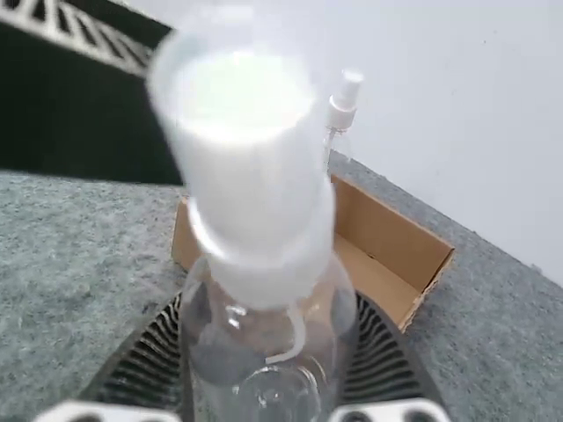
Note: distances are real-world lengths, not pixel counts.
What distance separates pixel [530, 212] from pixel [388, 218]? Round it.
approximately 21cm
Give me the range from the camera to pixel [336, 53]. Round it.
approximately 58cm
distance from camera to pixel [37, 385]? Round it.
approximately 21cm
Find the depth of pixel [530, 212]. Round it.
approximately 46cm
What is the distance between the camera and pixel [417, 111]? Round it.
approximately 52cm
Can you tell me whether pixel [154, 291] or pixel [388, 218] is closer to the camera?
pixel [154, 291]
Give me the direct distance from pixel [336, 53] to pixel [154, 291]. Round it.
approximately 45cm
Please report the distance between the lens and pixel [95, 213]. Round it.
approximately 32cm
